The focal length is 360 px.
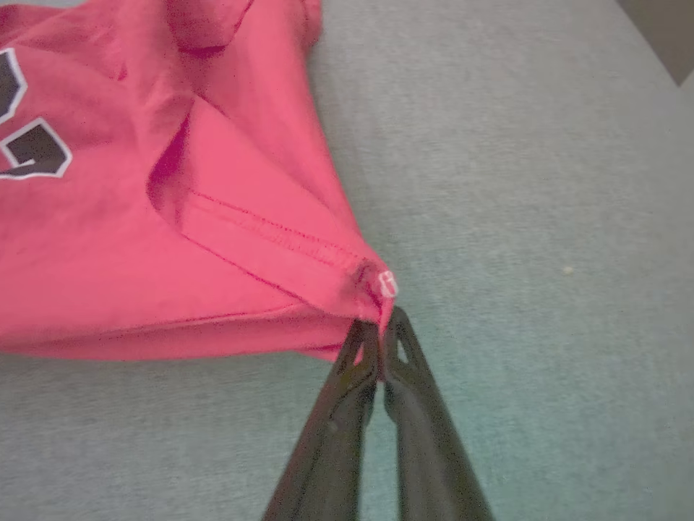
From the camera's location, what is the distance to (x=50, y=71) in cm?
18.9

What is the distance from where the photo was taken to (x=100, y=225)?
17.5cm

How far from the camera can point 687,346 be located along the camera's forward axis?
0.150m

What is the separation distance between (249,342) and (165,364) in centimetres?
4.9

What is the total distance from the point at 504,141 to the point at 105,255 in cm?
20.9

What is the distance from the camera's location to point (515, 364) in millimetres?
152

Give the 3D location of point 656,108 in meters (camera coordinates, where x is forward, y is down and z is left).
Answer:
(0.212, -0.096, -0.195)

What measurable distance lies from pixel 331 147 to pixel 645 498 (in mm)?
222

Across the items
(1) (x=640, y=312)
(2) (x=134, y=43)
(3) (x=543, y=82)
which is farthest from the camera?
(3) (x=543, y=82)

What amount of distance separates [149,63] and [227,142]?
2.37 inches

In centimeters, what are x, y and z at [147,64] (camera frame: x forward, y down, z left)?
(18.6, -9.5, 9.7)

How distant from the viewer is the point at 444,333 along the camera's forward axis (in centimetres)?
15.8

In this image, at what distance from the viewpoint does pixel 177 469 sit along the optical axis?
0.145 m

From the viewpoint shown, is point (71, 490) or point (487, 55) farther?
point (487, 55)

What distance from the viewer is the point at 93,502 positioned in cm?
14.3

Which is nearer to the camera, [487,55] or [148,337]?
[148,337]

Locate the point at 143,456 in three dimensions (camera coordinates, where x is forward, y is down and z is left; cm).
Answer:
(14.7, 8.2, 8.5)

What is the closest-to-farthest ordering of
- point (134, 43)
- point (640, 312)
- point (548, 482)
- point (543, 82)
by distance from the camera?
point (548, 482), point (640, 312), point (134, 43), point (543, 82)

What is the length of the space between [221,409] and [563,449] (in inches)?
5.81

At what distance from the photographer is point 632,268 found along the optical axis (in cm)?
16.7

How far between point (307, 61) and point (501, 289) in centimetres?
18.0

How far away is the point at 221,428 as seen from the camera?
14.9 centimetres
